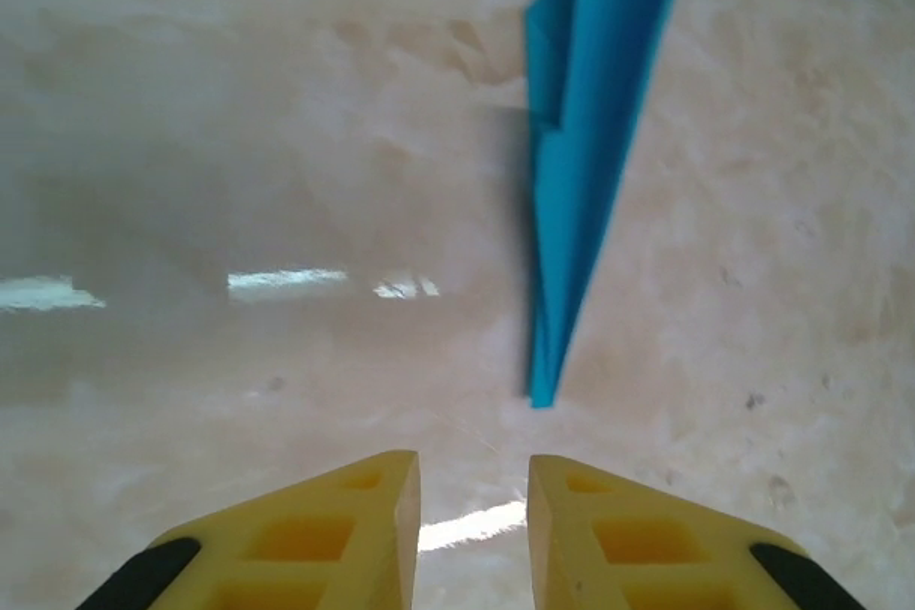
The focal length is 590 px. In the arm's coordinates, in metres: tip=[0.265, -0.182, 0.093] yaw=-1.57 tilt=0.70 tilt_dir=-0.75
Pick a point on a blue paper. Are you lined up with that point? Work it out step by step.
Blue paper: pixel (595, 23)
Spot straight below the gripper: (327, 395)
Offset right in the image ≈ 0.086 m
Offset up in the image ≈ 0.120 m
Image right, in the arm's axes = (cos(yaw), sin(yaw)) = (cos(-1.57), sin(-1.57)) = (0.001, -1.000)
Image up, in the arm's axes = (-sin(yaw), cos(yaw)) = (1.000, 0.001)
Move = offset right × image right + offset up × image up = 0.086 × (0.001, -1.000) + 0.120 × (1.000, 0.001) = (0.120, -0.086) m
New position = tip + move = (0.265, -0.182) + (0.120, -0.086) = (0.385, -0.268) m
Length of the move = √(0.120² + (-0.086)²) = 0.148 m
Lined up (within 0.02 m)? 0.148 ≥ 0.02, so no
